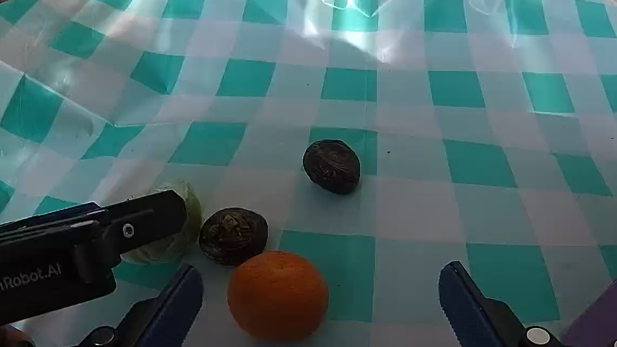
**Question:** Hey, how would you shift the big orange at column 276, row 293 so it ends up where the dark brown fruit at column 234, row 235 is? Use the camera's left/right, up/down and forward/back. (Unit: millimetres)
**Answer:** left by 29 mm, up by 17 mm and forward by 44 mm

**Question:** Is the dark brown fruit at column 234, row 235 too wide for the fingers, given they open to 70 mm?
**Answer:** no

